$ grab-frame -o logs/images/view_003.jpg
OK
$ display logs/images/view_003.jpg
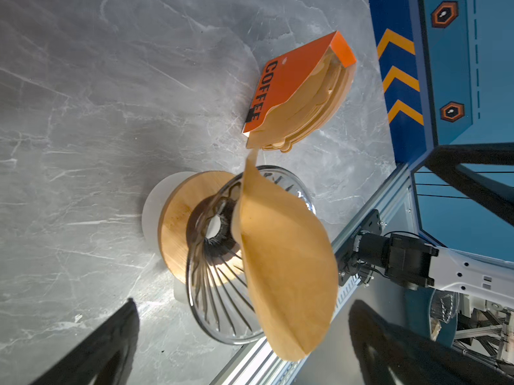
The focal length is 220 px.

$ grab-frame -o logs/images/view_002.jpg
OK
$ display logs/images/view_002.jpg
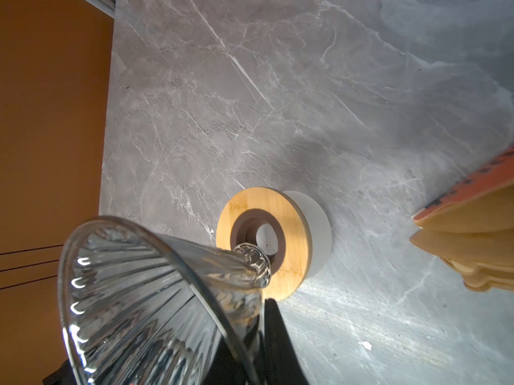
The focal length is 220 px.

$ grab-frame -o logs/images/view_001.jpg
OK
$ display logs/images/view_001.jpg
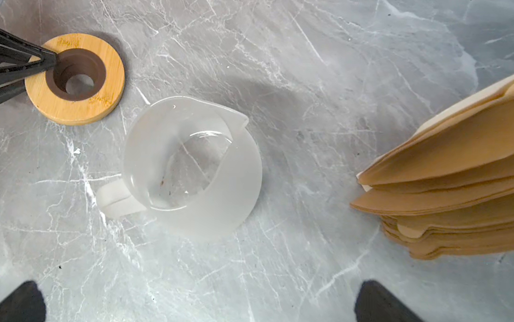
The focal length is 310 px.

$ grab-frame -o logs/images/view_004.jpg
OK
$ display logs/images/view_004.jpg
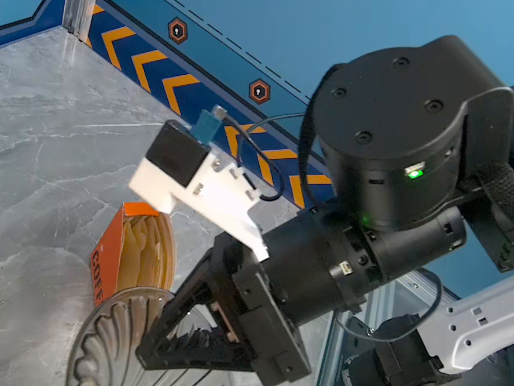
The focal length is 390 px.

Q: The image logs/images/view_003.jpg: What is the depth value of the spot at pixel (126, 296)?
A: ~24.0 centimeters
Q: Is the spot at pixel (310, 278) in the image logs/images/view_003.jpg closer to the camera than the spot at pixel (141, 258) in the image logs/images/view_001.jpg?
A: Yes
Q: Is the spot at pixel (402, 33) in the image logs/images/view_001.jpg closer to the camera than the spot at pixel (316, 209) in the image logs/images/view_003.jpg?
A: Yes
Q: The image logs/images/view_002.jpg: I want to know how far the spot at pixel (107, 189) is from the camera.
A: ~54.8 centimeters
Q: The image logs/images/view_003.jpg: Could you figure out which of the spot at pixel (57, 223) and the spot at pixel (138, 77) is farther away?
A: The spot at pixel (138, 77)
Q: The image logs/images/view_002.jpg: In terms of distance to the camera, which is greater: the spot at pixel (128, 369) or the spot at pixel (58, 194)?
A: The spot at pixel (58, 194)
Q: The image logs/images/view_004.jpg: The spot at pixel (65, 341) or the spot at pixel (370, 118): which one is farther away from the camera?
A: The spot at pixel (65, 341)
